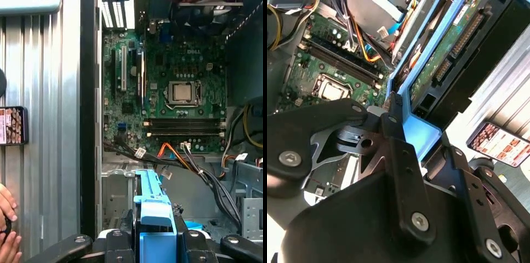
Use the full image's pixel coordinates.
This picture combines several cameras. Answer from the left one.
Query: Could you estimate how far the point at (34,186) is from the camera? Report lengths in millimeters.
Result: approximately 454 mm
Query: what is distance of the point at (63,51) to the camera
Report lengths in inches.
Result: approximately 17.9 in
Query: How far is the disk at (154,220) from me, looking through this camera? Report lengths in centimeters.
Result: approximately 11.9 cm
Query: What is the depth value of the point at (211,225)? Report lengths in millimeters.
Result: approximately 420 mm
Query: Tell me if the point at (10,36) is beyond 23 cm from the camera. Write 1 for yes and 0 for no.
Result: 1
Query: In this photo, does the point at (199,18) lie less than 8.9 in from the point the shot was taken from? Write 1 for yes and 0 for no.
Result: 0
